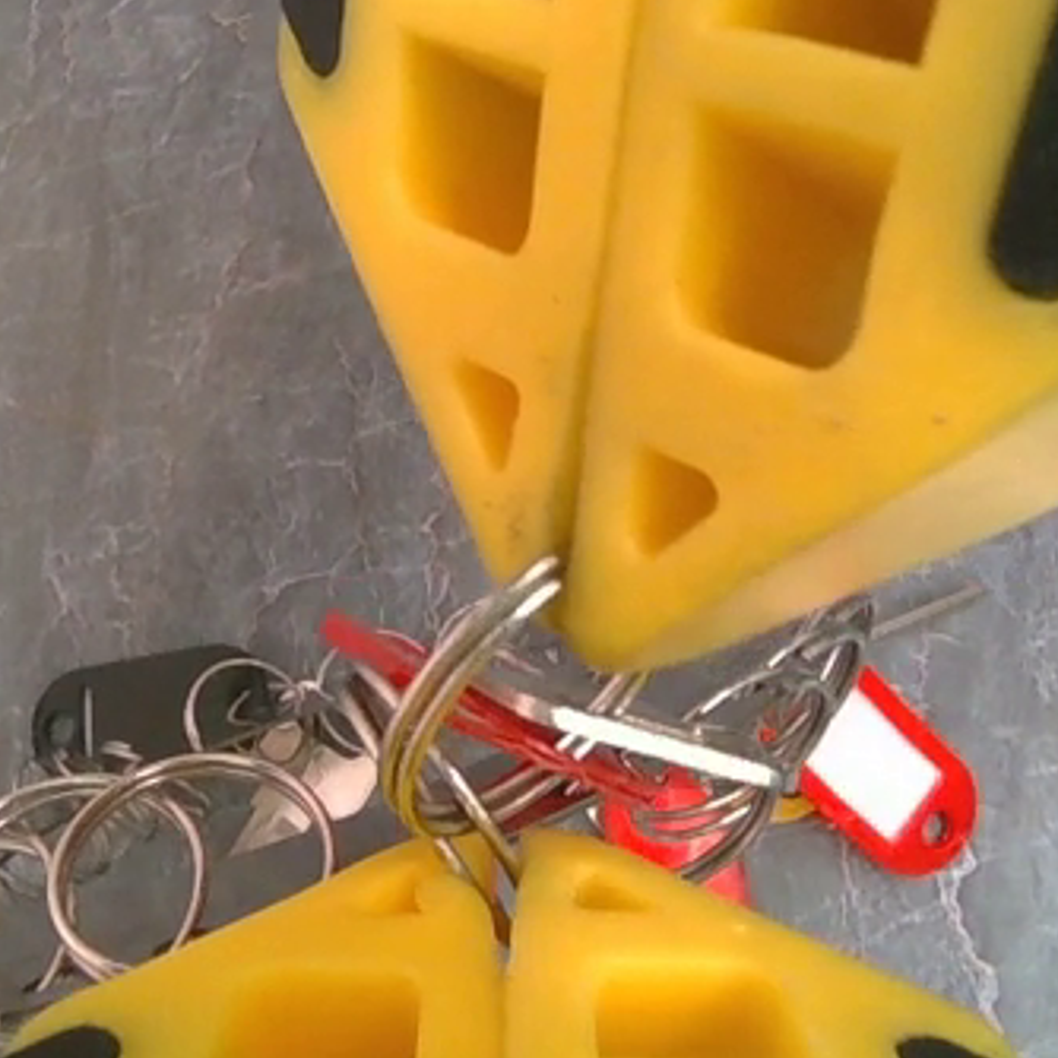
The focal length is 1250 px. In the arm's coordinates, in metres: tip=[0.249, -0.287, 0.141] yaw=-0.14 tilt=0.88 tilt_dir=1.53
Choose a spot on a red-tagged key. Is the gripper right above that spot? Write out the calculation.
Red-tagged key: pixel (888, 780)
Spot straight below the gripper: (613, 946)
Error right in the picture ≈ 0.046 m
Error up in the picture ≈ 0.024 m
Picture right, in the arm's axes = (cos(yaw), sin(yaw)) = (cos(-0.14), sin(-0.14)) = (0.990, -0.140)
Picture up, in the arm's axes = (-sin(yaw), cos(yaw)) = (0.140, 0.990)
Move = error right · picture right + error up · picture up = 0.046 · (0.990, -0.140) + 0.024 · (0.140, 0.990) = (0.049, 0.017) m
Goal = tip + move = (0.249, -0.287) + (0.049, 0.017) = (0.298, -0.270) m
Length of the move = √(0.049² + 0.017²) = 0.052 m
Lined up (within 0.02 m)? 0.052 ≥ 0.02, so no
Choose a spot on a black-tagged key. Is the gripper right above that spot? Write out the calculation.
Black-tagged key: pixel (134, 685)
Spot straight below the gripper: (613, 946)
Error right in the picture ≈ -0.088 m
Error up in the picture ≈ 0.046 m
Picture right, in the arm's axes = (cos(yaw), sin(yaw)) = (cos(-0.14), sin(-0.14)) = (0.990, -0.140)
Picture up, in the arm's axes = (-sin(yaw), cos(yaw)) = (0.140, 0.990)
Move = error right · picture right + error up · picture up = -0.088 · (0.990, -0.140) + 0.046 · (0.140, 0.990) = (-0.081, 0.058) m
Goal = tip + move = (0.249, -0.287) + (-0.081, 0.058) = (0.168, -0.229) m
Length of the move = √((-0.081)² + 0.058²) = 0.100 m
Lined up (within 0.02 m)? 0.100 ≥ 0.02, so no
